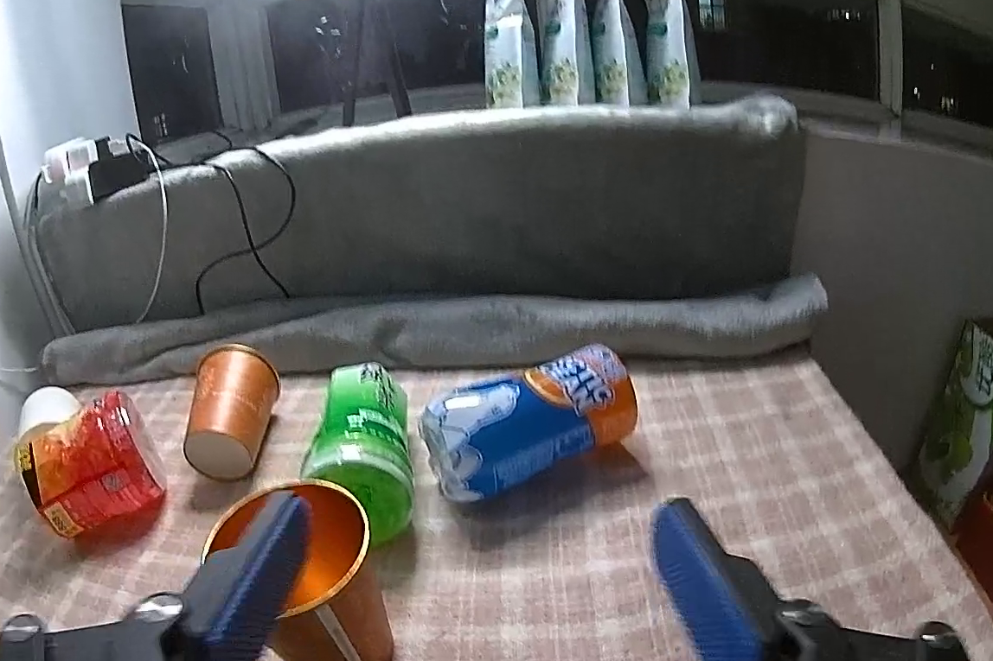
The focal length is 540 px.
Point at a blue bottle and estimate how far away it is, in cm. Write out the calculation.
Pixel: (526, 422)
Edge pixels: (510, 372), (549, 469)
Size in the image = √((549 - 510)² + (469 - 372)²) = 105 px
True size ≈ 6.3 cm
Distance = focal length × true size / size in the image = 540 × 6.3 / 105 = 32.4 cm
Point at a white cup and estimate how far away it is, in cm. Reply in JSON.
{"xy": [50, 409], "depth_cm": 33.7}
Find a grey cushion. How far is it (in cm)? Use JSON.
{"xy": [431, 327], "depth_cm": 45.1}
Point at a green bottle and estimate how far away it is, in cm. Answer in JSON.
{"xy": [361, 448], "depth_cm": 27.8}
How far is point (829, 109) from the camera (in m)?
0.998
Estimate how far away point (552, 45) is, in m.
0.525
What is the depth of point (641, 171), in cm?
41.3
